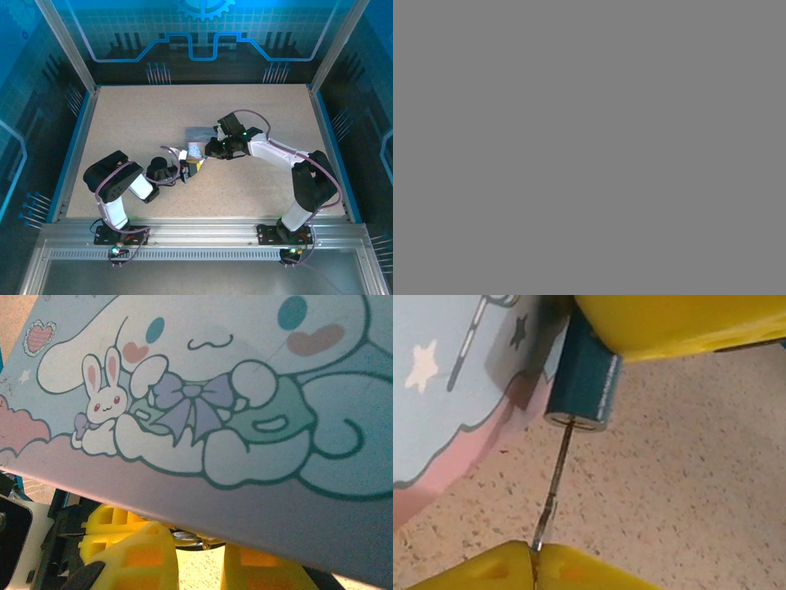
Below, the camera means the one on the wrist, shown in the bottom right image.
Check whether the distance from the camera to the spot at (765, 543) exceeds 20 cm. Yes.
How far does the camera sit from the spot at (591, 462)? Approximately 25.1 cm.
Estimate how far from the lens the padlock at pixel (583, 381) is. Close to 8.7 cm.
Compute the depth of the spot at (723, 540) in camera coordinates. I'd estimate 28.9 cm.
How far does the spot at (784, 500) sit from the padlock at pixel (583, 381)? About 31.0 cm, straight-line.
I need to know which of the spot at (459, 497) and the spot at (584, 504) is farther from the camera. Looks like the spot at (584, 504).
